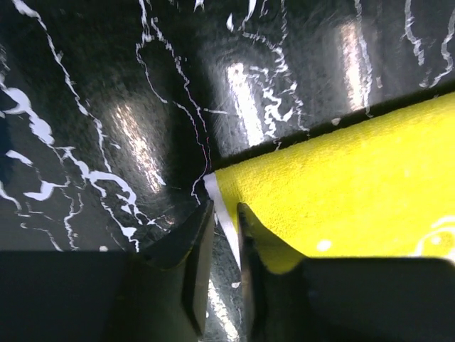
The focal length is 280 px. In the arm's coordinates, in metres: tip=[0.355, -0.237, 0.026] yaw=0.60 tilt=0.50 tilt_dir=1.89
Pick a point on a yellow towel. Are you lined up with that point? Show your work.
Yellow towel: pixel (365, 189)
Spot straight below the gripper: (223, 205)
Offset right in the picture ≈ 0.083 m
Offset up in the picture ≈ 0.006 m
Picture right, in the arm's axes = (cos(yaw), sin(yaw)) = (cos(0.60), sin(0.60)) = (0.825, 0.565)
Picture up, in the arm's axes = (-sin(yaw), cos(yaw)) = (-0.565, 0.825)
Move = offset right × picture right + offset up × picture up = 0.083 × (0.825, 0.565) + 0.006 × (-0.565, 0.825) = (0.065, 0.052) m
Goal = tip + move = (0.355, -0.237) + (0.065, 0.052) = (0.420, -0.185) m
Distance to move = √(0.065² + 0.052²) = 0.083 m
Lined up (within 0.02 m)? 0.083 ≥ 0.02, so no
